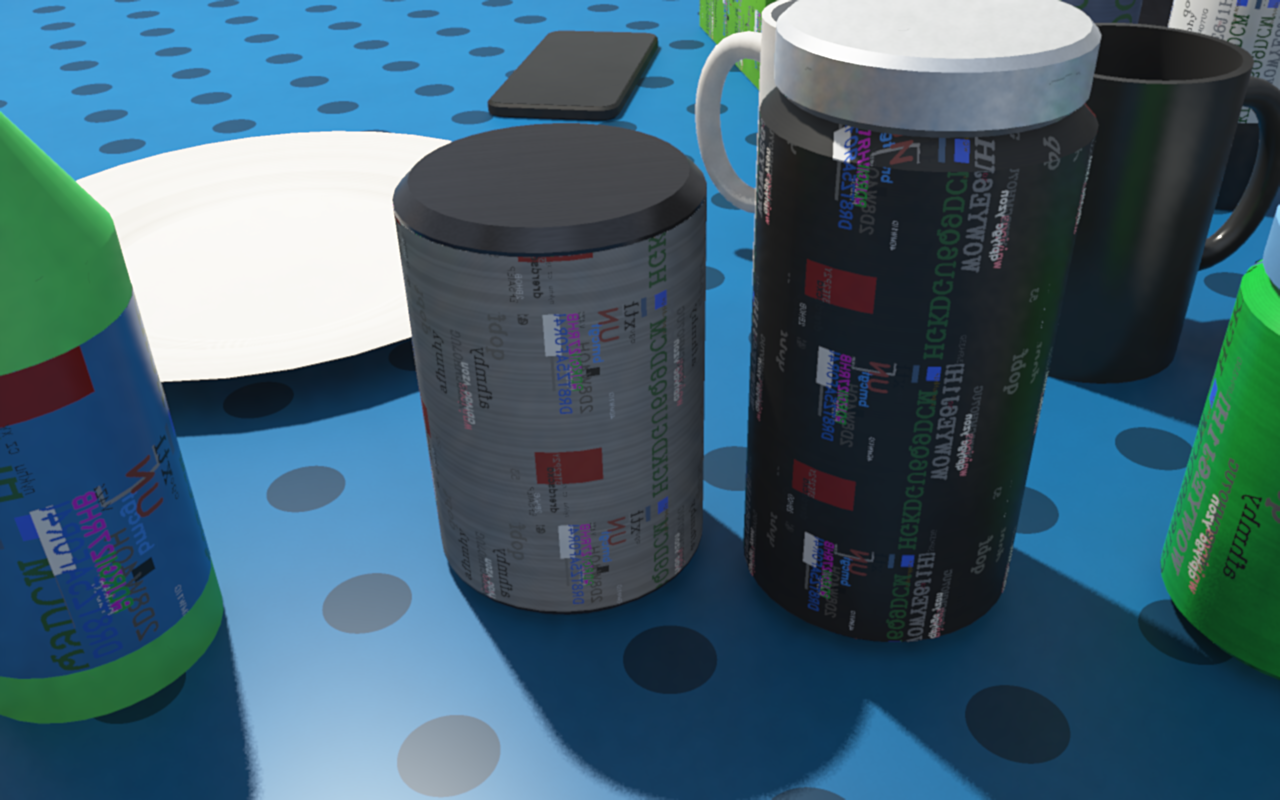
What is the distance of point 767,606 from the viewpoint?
0.300 meters

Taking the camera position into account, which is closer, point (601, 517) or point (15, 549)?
point (15, 549)

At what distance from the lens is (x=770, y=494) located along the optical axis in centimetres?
27.9

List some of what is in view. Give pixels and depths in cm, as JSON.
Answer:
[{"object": "phone", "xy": [576, 76], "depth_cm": 67.1}, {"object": "can", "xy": [560, 358], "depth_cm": 25.3}]

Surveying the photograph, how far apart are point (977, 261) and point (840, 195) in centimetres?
3.0

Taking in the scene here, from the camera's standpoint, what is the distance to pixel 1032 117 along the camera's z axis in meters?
0.215

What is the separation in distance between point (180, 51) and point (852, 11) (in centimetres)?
65.1

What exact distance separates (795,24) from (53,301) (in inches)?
6.24

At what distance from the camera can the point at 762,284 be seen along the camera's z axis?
257 millimetres

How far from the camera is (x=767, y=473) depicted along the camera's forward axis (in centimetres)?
27.7

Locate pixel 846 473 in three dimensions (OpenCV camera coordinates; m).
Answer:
(0.047, 0.017, 0.257)

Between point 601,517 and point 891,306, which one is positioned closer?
point 891,306

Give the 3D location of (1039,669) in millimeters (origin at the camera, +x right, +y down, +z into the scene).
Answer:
(98, 66, 280)

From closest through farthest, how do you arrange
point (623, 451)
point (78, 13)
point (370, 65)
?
point (623, 451), point (370, 65), point (78, 13)

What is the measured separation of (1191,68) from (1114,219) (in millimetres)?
69

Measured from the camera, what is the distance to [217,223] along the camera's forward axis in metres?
0.510

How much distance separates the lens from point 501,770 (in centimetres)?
25.7

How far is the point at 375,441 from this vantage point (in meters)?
0.369
